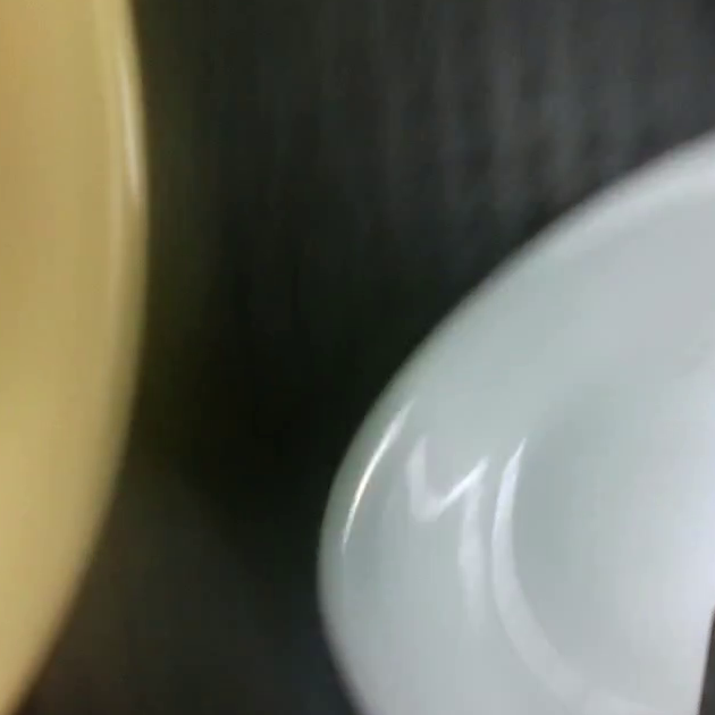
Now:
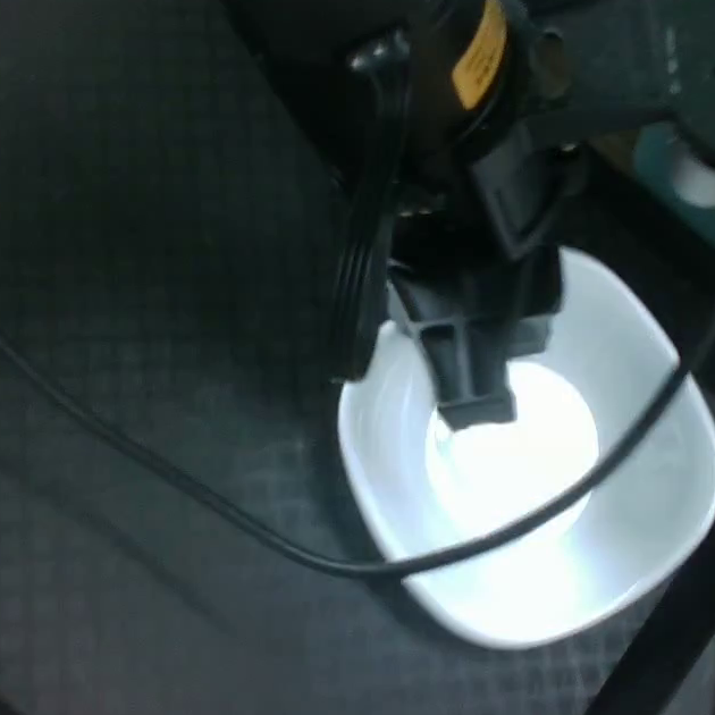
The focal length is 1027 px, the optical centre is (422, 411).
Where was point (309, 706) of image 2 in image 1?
out of view
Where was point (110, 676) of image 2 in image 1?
out of view
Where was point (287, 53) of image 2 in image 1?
moved
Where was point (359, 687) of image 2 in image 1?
out of view
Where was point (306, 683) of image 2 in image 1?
out of view
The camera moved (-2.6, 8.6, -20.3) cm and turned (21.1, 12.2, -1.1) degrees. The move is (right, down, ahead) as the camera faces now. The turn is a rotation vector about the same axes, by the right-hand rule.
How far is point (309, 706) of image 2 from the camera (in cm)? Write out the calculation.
In image 1: out of view, so can't triangulate
Depth by eye ~ 35.3 cm
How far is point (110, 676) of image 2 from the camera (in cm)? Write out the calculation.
In image 1: out of view, so can't triangulate
Depth by eye ~ 34.1 cm
